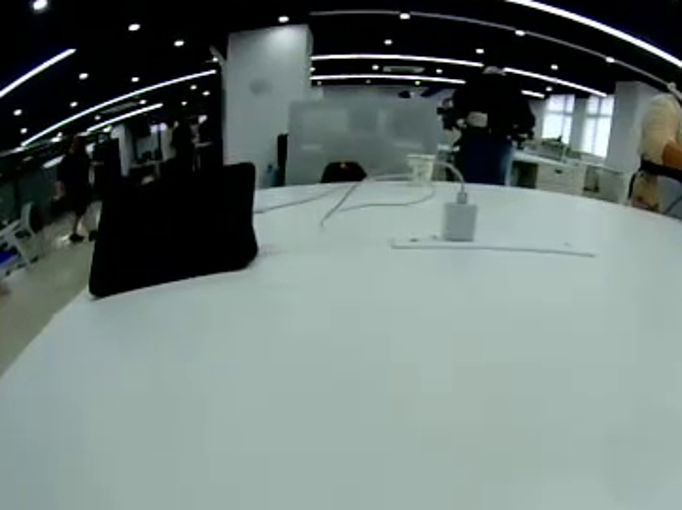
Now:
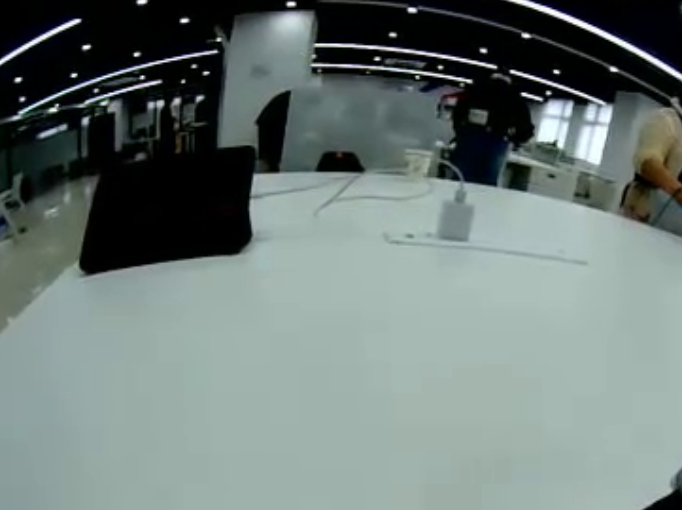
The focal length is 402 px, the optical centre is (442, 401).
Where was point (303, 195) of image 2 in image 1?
[306, 207]
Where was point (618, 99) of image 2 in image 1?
[618, 89]
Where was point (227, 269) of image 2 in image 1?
[235, 283]
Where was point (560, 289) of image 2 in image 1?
[569, 282]
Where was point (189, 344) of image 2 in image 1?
[199, 359]
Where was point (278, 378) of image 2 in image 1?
[287, 386]
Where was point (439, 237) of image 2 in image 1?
[444, 239]
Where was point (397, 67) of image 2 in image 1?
[396, 73]
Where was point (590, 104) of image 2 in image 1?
[591, 97]
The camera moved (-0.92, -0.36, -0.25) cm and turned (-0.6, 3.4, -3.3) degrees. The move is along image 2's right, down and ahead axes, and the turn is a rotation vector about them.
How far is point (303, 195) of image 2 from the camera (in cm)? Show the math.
Same point in image 1: (306, 207)
Lens distortion: too large to triangulate
Depth ≈ 65.6 cm
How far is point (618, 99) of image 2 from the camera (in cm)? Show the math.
Same point in image 1: (618, 89)
Lens distortion: too large to triangulate
Depth ≈ 473.1 cm
